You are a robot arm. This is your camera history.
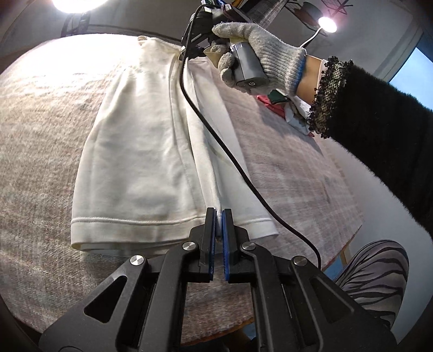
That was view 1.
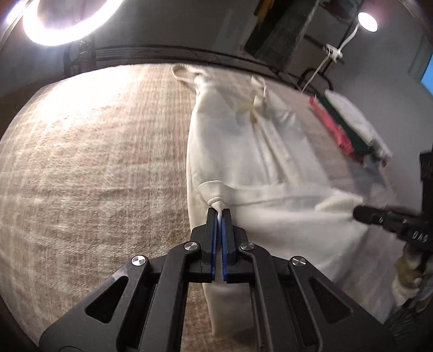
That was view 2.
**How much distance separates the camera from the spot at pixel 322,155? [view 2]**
Seen from the camera, the spot at pixel 322,155 lies at a depth of 25 centimetres.

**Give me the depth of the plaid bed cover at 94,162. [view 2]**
The distance from the camera to the plaid bed cover at 94,162 is 15 centimetres.

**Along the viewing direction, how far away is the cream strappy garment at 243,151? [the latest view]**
The cream strappy garment at 243,151 is at a depth of 20 centimetres.

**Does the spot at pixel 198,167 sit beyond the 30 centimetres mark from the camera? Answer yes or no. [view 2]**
No.

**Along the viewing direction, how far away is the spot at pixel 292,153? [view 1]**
In camera coordinates, the spot at pixel 292,153 has a depth of 33 centimetres.

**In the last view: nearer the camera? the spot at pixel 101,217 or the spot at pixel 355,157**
The spot at pixel 101,217 and the spot at pixel 355,157 differ in depth, and the closer of them is the spot at pixel 101,217.

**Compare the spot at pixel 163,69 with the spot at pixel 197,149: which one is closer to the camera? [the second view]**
Comparing the spot at pixel 163,69 with the spot at pixel 197,149, the nearer to the camera is the spot at pixel 197,149.

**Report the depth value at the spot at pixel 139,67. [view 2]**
The camera's distance to the spot at pixel 139,67 comes out to 29 centimetres.

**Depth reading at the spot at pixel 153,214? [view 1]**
Measured from the camera, the spot at pixel 153,214 is 12 centimetres away.

